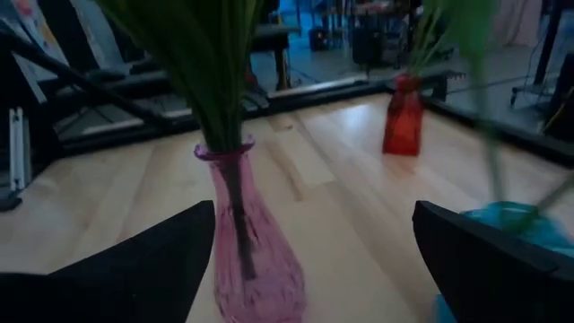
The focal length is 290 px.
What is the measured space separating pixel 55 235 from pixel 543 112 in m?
3.134

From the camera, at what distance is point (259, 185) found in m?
0.392

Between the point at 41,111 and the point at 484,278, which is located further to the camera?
the point at 41,111

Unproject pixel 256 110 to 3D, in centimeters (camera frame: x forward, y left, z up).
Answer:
(62.9, 7.3, 11.3)

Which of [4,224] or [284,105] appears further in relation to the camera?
[284,105]

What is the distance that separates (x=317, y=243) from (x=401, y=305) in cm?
9.2

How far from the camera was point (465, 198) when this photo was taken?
31.8 cm

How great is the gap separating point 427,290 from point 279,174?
236 millimetres

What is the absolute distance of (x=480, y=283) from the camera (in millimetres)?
74

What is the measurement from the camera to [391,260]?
10.10 inches

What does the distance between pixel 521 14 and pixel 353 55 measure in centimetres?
221.5

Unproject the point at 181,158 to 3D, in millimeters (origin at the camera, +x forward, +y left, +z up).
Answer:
(497, 185, 8)

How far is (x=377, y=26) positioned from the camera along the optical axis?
4338 mm

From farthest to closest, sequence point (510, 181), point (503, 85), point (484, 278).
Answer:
point (503, 85), point (510, 181), point (484, 278)

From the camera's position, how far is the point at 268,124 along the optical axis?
1.946ft

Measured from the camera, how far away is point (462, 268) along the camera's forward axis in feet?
0.263

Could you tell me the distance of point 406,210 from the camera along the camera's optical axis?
313mm
